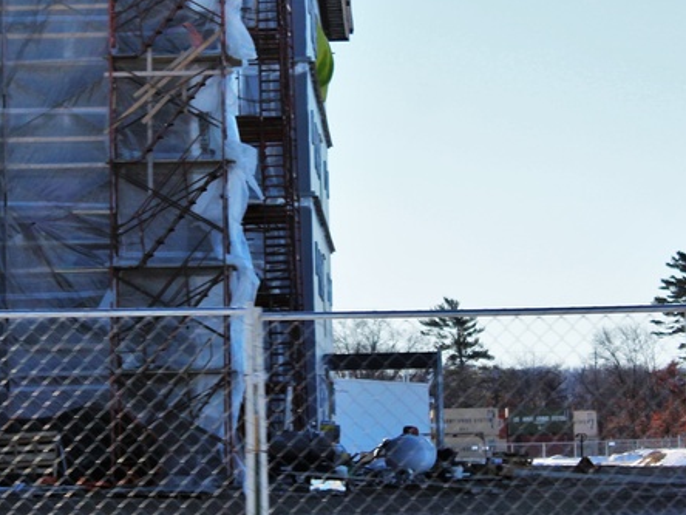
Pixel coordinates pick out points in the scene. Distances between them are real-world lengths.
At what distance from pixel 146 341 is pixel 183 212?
99.3 inches

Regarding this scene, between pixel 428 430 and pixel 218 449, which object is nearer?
pixel 218 449

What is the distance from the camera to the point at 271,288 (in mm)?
49751

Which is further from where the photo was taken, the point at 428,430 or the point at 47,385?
the point at 428,430

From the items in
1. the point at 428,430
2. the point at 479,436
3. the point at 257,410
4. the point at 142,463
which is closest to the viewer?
the point at 257,410

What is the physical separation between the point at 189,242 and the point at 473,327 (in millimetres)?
20576

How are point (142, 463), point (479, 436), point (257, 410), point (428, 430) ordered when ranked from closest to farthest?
point (257, 410) < point (142, 463) < point (479, 436) < point (428, 430)

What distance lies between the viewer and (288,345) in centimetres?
4720

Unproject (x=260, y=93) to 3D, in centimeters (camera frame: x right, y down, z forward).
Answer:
(-234, -465, 5113)

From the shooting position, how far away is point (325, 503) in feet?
86.6

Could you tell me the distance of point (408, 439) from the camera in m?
37.4

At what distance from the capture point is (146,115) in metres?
33.2

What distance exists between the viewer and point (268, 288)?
49684mm

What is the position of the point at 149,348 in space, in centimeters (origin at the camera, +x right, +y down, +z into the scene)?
(-352, 166, 3271)

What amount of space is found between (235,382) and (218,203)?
11.0ft

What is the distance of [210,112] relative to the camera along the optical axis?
33.7m

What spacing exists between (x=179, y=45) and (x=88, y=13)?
71.4 inches

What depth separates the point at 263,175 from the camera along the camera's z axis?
50.6m

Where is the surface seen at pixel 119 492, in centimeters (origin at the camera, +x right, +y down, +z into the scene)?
(-341, 359, 2757)

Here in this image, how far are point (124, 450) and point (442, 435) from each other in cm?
1325

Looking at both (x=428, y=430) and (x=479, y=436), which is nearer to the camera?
(x=479, y=436)

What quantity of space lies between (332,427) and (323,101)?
1899cm

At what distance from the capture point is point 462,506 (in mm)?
27904
